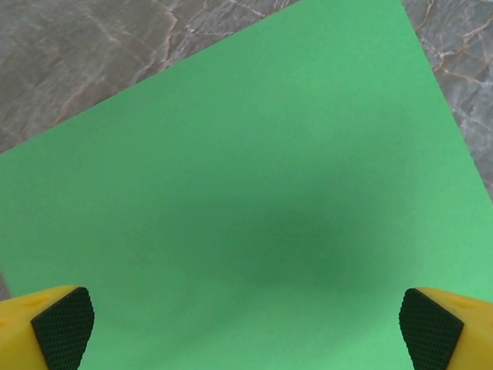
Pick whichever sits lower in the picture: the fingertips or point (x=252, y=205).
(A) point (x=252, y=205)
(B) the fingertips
B
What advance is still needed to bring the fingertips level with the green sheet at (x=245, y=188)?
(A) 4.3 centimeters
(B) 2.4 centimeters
A
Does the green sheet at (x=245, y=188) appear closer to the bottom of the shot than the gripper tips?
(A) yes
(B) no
B
